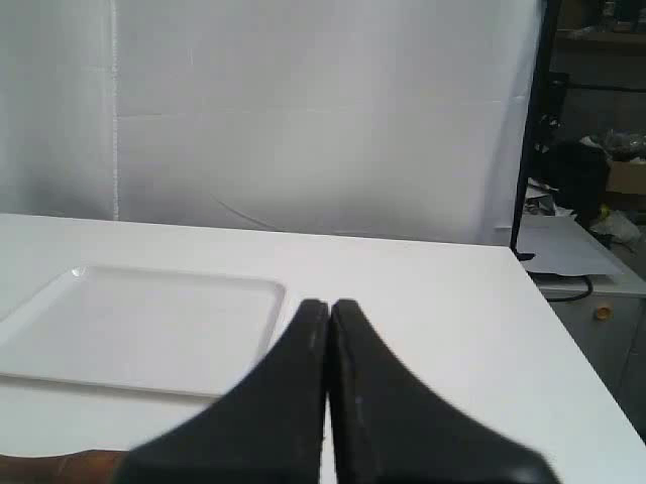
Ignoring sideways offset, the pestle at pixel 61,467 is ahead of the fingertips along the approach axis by 5.5 in.
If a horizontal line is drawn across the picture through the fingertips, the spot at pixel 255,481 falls below it.
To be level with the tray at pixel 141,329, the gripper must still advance 12.7 in.
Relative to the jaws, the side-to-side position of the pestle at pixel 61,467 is 6.4 in to the left.
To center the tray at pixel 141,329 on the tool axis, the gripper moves 6.8 in to the left and 7.7 in down.
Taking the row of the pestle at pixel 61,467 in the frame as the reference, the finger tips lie above it.
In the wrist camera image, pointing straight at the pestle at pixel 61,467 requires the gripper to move down.
